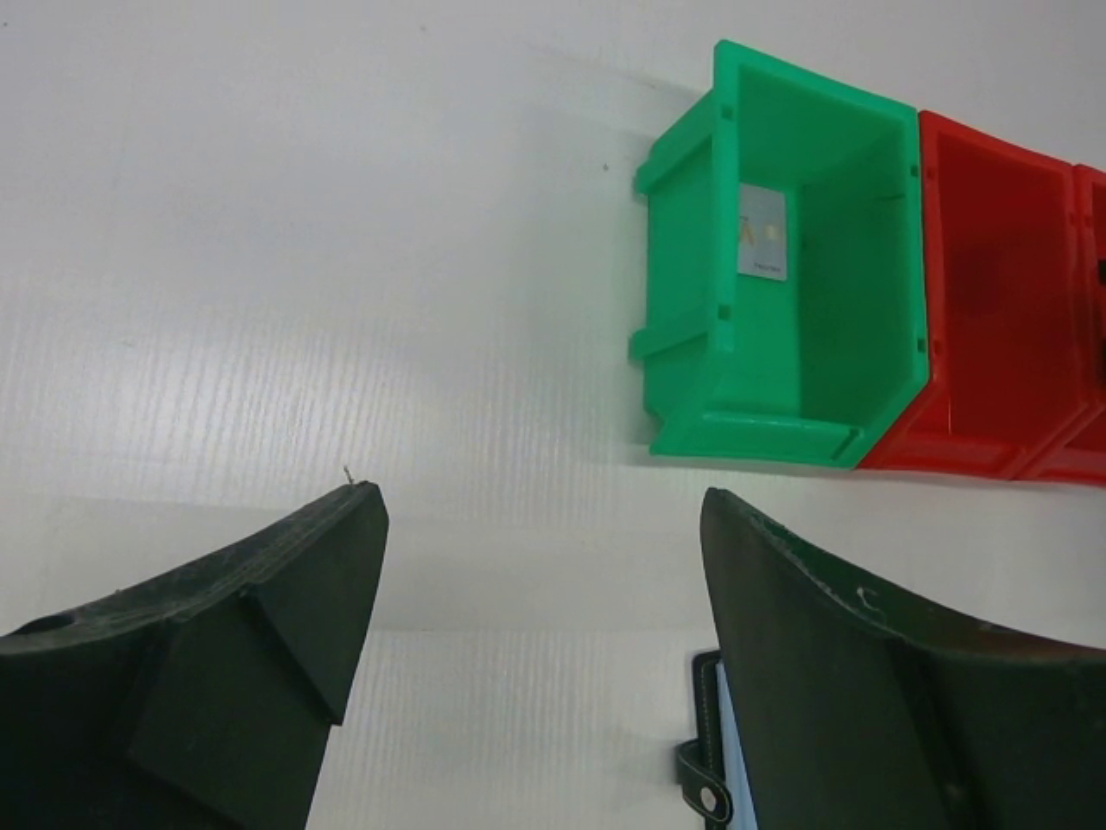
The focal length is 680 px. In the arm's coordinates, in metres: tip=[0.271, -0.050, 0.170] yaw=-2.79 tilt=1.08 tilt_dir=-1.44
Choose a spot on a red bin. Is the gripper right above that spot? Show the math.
Red bin: at (1008, 389)
Spot straight below the gripper: (416, 506)
Gap right in the image: about 0.334 m
Gap up in the image: about 0.072 m
Image right, in the arm's axes = (cos(yaw), sin(yaw)) = (cos(-2.79), sin(-2.79)) = (-0.939, -0.344)
Image up, in the arm's axes = (-sin(yaw), cos(yaw)) = (0.344, -0.939)
Move = gap right * image right + gap up * image up = 0.334 * (-0.939, -0.344) + 0.072 * (0.344, -0.939) = (-0.289, -0.183) m
Goal = tip + move = (0.271, -0.050) + (-0.289, -0.183) = (-0.018, -0.233) m
Distance to move = sqrt((-0.289)^2 + (-0.183)^2) = 0.342 m
Lined up (within 0.02 m)? 0.342 >= 0.02, so no
